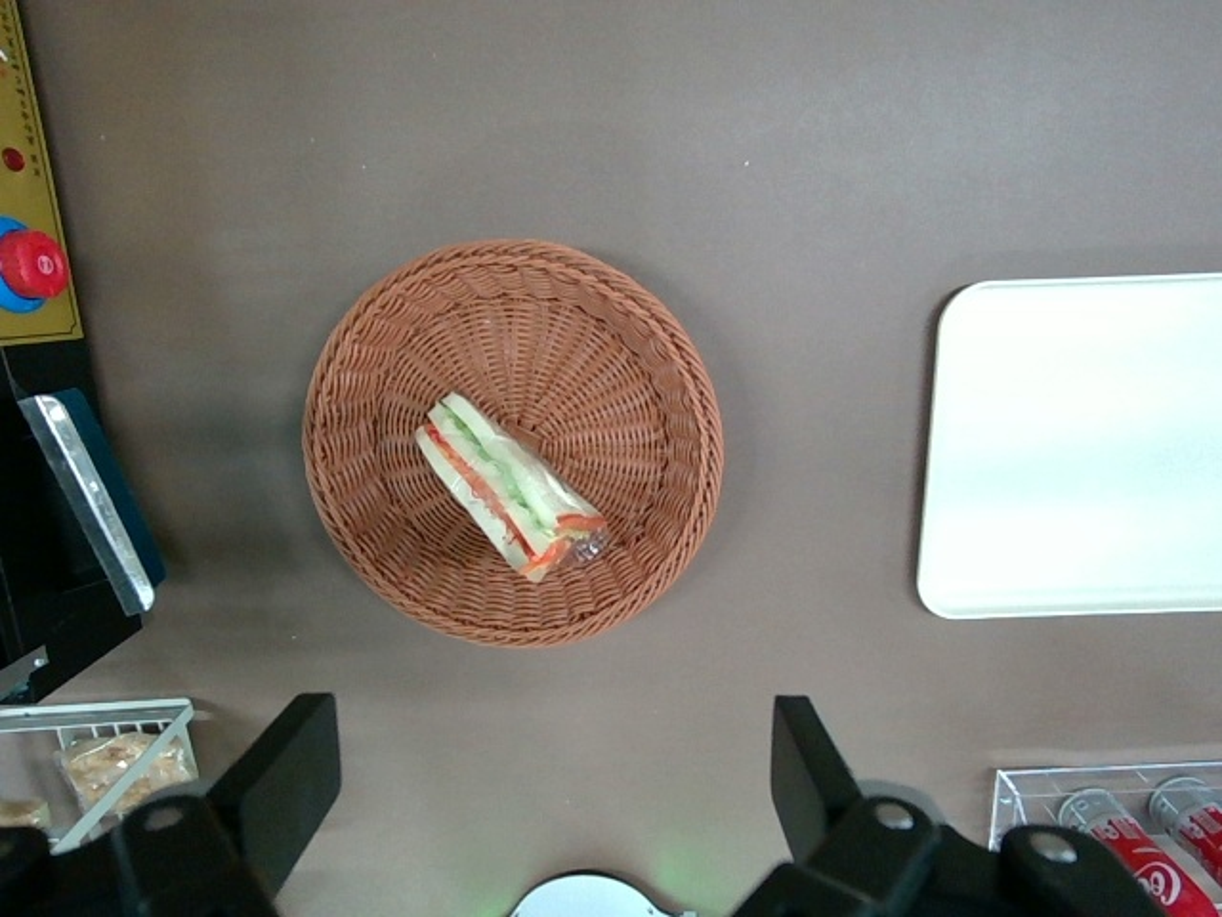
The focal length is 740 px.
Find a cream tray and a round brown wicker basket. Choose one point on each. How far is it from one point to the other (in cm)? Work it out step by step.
Cream tray: pixel (1070, 442), depth ≈ 56.0 cm
Round brown wicker basket: pixel (382, 383), depth ≈ 54.3 cm
Gap across the image ≈ 51.9 cm
Depth gap = 56.0 - 54.3 = 1.7 cm
Total distance = √(gap across the image² + depth gap²) = √(51.9² + 1.7²) = 51.9 cm
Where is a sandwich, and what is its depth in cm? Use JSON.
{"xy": [506, 490], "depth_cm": 47.7}
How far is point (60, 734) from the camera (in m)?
0.632
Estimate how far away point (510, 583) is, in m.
0.581
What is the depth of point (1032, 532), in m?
0.580
